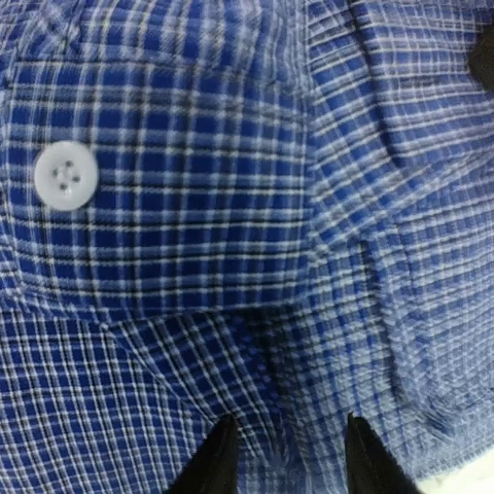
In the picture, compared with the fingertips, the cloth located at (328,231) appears higher.
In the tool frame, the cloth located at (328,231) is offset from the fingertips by 1 centimetre right, 5 centimetres up and 3 centimetres forward.
